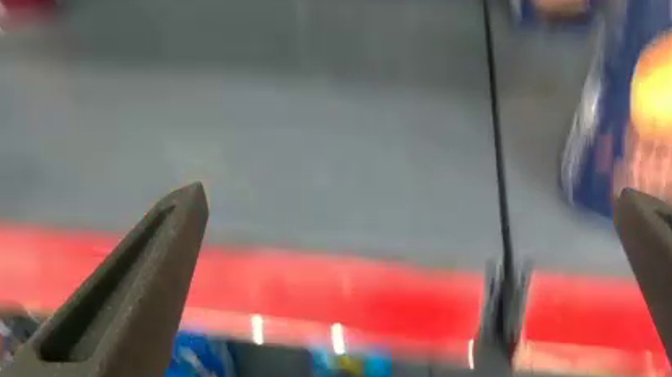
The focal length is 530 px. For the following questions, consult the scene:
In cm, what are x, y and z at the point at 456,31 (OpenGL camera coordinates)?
(8.8, 11.5, -39.2)

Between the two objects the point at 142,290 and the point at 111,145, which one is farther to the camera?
the point at 111,145

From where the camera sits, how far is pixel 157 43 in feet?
1.29

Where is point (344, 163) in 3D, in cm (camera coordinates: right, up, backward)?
(0.5, 1.3, -29.1)

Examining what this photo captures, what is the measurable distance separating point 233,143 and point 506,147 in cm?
15.3

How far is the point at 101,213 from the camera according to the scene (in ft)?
0.89

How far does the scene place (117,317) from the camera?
0.272 ft

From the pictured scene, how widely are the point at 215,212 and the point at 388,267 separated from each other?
0.09 m

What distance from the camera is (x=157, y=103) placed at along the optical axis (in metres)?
0.34

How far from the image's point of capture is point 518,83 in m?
0.34

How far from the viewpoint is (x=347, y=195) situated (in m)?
0.27

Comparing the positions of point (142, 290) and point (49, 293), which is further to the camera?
point (49, 293)

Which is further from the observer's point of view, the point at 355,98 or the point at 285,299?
the point at 355,98

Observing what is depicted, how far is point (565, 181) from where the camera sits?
0.25 metres

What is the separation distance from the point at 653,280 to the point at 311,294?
0.17 meters

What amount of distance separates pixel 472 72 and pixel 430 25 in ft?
0.22

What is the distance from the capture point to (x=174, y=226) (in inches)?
4.15

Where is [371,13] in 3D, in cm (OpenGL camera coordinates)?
(2.8, 13.4, -41.8)

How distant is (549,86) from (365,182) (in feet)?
0.48

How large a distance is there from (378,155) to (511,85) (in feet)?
0.35

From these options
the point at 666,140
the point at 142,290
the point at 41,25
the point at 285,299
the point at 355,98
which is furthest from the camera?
the point at 41,25

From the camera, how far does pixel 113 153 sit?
30.6cm

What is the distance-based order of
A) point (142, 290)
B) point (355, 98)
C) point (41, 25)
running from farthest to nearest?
point (41, 25) > point (355, 98) > point (142, 290)
